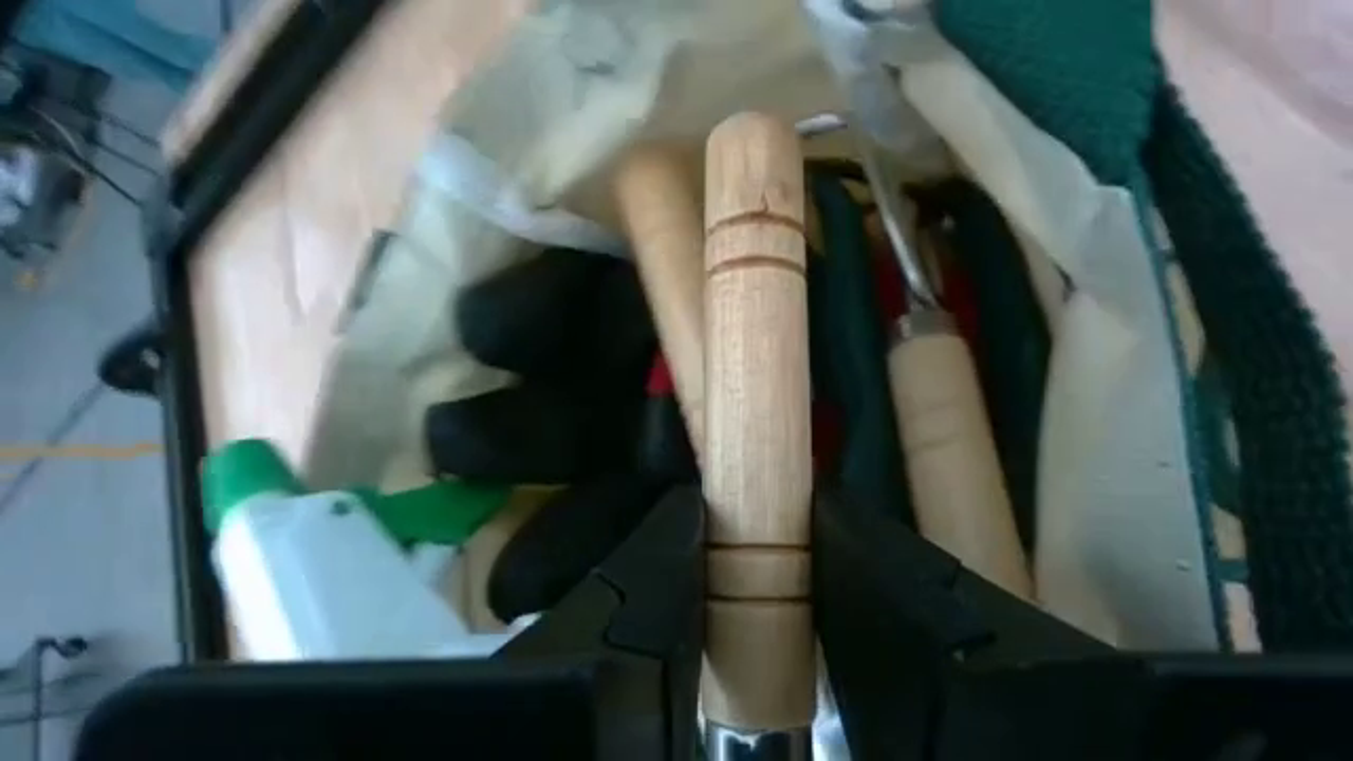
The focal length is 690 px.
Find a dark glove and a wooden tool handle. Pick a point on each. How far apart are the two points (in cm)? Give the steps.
Dark glove: at (563, 423), depth ≈ 16.4 cm
Wooden tool handle: at (755, 362), depth ≈ 10.2 cm
Offset in the image plane ≈ 4.1 cm
Depth offset = 16.4 - 10.2 = 6.2 cm
Total distance = √(offset in the image plane² + depth offset²) = √(4.1² + 6.2²) = 7.4 cm
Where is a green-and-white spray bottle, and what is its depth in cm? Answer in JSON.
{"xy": [318, 552], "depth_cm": 12.8}
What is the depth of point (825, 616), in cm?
9.0
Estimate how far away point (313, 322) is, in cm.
42.3
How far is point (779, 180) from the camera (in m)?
0.11
